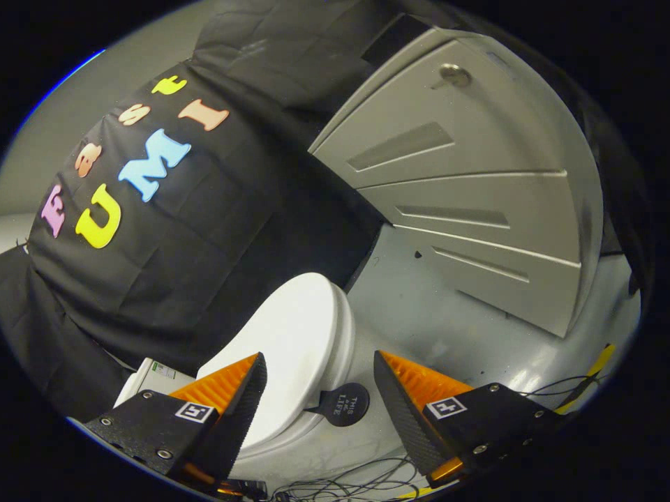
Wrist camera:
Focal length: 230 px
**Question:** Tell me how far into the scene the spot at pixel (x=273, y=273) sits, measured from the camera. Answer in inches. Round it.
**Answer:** It's about 41 in away.

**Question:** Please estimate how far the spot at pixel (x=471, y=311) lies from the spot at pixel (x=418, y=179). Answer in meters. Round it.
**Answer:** Roughly 0.46 m.

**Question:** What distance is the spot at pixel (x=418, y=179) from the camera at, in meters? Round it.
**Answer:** I'd say 0.25 m.

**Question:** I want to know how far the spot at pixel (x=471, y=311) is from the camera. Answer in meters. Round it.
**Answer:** 0.51 m, roughly.

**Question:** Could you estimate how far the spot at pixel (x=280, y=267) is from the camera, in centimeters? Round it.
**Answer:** Its depth is about 106 cm.

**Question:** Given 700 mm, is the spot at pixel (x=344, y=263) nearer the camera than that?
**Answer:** nope

